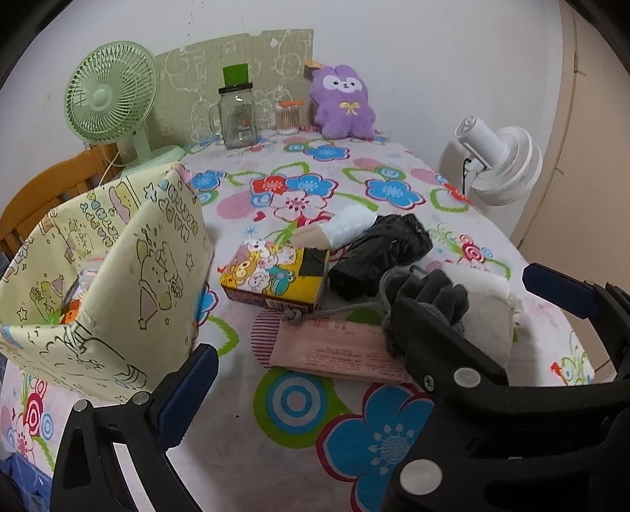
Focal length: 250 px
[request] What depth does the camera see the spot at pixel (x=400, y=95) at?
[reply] The spot at pixel (x=400, y=95) sits about 57.7 cm away.
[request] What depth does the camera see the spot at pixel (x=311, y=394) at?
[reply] The spot at pixel (x=311, y=394) sits about 13.5 cm away.
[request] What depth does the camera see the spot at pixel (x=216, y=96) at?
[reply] The spot at pixel (x=216, y=96) sits about 50.0 cm away.
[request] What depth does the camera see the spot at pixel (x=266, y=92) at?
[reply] The spot at pixel (x=266, y=92) sits about 52.7 cm away.
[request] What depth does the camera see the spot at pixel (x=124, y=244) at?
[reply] The spot at pixel (x=124, y=244) sits about 9.4 cm away.
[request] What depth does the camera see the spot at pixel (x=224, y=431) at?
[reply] The spot at pixel (x=224, y=431) sits about 11.5 cm away.
